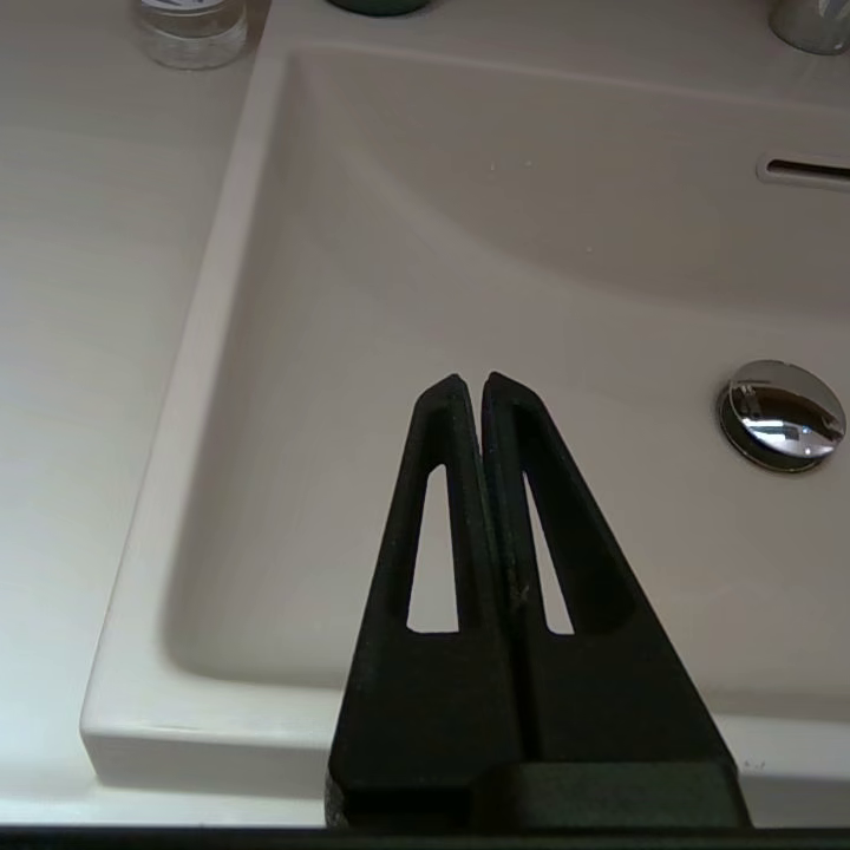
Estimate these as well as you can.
1. Which way, right or left, is the wrong direction to pan the camera to centre the sink basin seen at <619, 228>?
(A) right (B) left
B
2. Suppose the chrome drain plug moved straight down the image without any sideways drift. Would it end up in the left half of the frame?
(A) no (B) yes
A
